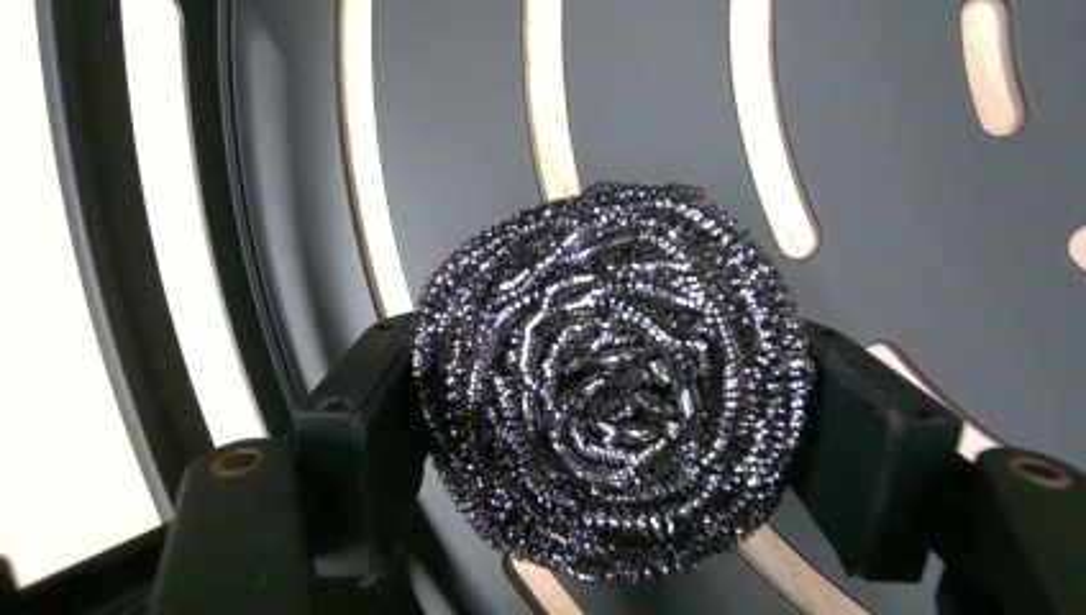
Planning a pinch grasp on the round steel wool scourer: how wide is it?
Around 4.7cm
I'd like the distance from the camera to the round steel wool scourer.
Around 6.2cm
